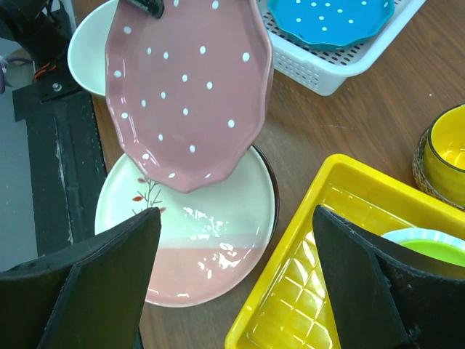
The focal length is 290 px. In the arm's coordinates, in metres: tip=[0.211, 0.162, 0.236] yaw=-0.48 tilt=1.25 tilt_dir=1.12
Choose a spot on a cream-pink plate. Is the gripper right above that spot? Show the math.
Cream-pink plate: at (189, 72)
Going straight down, the gripper lands at: (251, 250)
Gap right in the image ≈ -0.046 m
Gap up in the image ≈ 0.140 m
Image right, in the arm's axes = (cos(yaw), sin(yaw)) = (cos(-0.48), sin(-0.48)) = (0.887, -0.462)
Image up, in the arm's axes = (-sin(yaw), cos(yaw)) = (0.462, 0.887)
Move = gap right · image right + gap up · image up = -0.046 · (0.887, -0.462) + 0.140 · (0.462, 0.887) = (0.024, 0.145) m
Target = tip + move = (0.211, 0.162) + (0.024, 0.145) = (0.235, 0.307) m
Length of the move = √(0.024² + 0.145²) = 0.147 m
Lined up (within 0.02 m)? 0.147 ≥ 0.02, so no
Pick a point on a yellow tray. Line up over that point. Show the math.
Yellow tray: at (286, 313)
Going straight down, the gripper lands at: (251, 250)
Gap right in the image ≈ 0.036 m
Gap up in the image ≈ -0.062 m
Image right, in the arm's axes = (cos(yaw), sin(yaw)) = (cos(-0.48), sin(-0.48)) = (0.887, -0.462)
Image up, in the arm's axes = (-sin(yaw), cos(yaw)) = (0.462, 0.887)
Move = gap right · image right + gap up · image up = 0.036 · (0.887, -0.462) + (-0.062) · (0.462, 0.887) = (0.003, -0.072) m
Target = tip + move = (0.211, 0.162) + (0.003, -0.072) = (0.214, 0.090) m
Length of the move = √(0.003² + (-0.072)²) = 0.072 m
Lined up before the move (within 0.02 m)? 0.072 ≥ 0.02, so no
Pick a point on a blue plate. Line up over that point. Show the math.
Blue plate: at (325, 25)
Going straight down, the gripper lands at: (251, 250)
Gap right in the image ≈ 0.120 m
Gap up in the image ≈ 0.354 m
Image right, in the arm's axes = (cos(yaw), sin(yaw)) = (cos(-0.48), sin(-0.48)) = (0.887, -0.462)
Image up, in the arm's axes = (-sin(yaw), cos(yaw)) = (0.462, 0.887)
Move = gap right · image right + gap up · image up = 0.120 · (0.887, -0.462) + 0.354 · (0.462, 0.887) = (0.270, 0.259) m
Target = tip + move = (0.211, 0.162) + (0.270, 0.259) = (0.481, 0.421) m
Length of the move = √(0.270² + 0.259²) = 0.374 m
Lined up before the move (within 0.02 m)? 0.374 ≥ 0.02, so no
